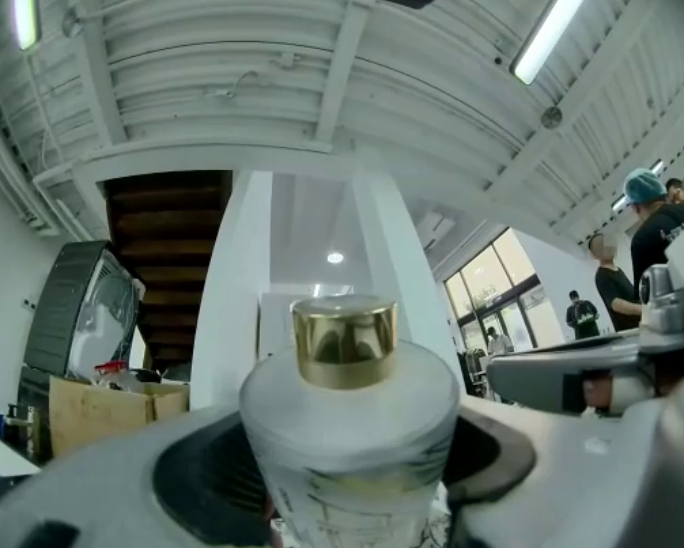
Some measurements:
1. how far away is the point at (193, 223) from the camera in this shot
roughly 5.3 ft
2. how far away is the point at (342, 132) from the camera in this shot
roughly 4.9 ft
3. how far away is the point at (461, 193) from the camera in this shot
roughly 5.9 ft
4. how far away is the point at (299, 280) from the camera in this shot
roughly 22.6 ft
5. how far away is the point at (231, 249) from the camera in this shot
roughly 3.3 ft
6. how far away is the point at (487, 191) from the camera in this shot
roughly 6.5 ft
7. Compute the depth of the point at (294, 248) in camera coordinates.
roughly 20.1 ft
